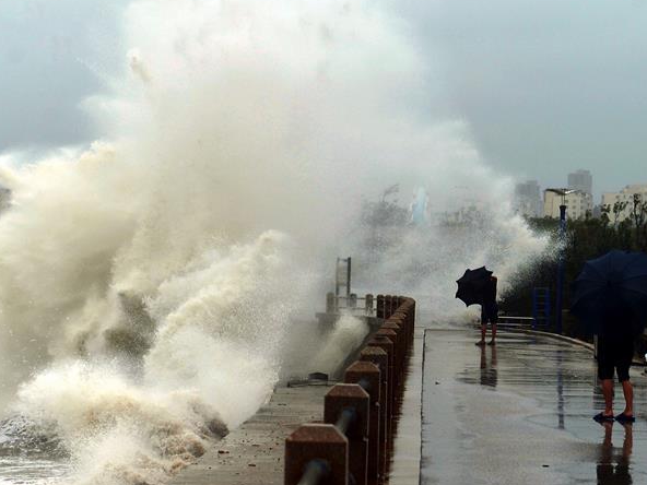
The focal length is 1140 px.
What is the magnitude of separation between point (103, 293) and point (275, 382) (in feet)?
28.1

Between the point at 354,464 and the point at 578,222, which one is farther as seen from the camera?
the point at 578,222

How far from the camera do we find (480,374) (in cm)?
1705

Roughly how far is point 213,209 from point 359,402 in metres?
28.5

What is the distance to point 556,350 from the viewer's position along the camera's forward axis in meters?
23.3

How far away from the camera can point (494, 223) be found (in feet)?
156

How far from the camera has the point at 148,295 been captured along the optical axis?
3068 cm

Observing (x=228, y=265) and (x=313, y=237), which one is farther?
(x=313, y=237)

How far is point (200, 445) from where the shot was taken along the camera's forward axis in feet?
52.4

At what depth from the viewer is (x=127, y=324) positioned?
30.3 m

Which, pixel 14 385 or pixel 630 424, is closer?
pixel 630 424

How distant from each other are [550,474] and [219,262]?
23.0 meters

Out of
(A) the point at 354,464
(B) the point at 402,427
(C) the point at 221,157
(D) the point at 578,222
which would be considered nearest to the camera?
(A) the point at 354,464

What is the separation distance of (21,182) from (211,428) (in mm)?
17491

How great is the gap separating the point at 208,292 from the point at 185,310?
106 cm

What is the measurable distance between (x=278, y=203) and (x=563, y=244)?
875 cm

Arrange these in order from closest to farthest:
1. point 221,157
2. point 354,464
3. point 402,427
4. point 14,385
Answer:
point 354,464
point 402,427
point 14,385
point 221,157

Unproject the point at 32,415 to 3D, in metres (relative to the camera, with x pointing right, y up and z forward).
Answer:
(-5.63, -3.35, 21.92)

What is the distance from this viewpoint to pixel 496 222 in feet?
155

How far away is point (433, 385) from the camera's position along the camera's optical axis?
15226 millimetres

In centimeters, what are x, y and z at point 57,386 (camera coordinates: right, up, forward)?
(-496, -268, 2112)

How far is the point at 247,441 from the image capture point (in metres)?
13.8

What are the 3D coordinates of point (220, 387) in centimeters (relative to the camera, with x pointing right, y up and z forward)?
(-199, -278, 2184)
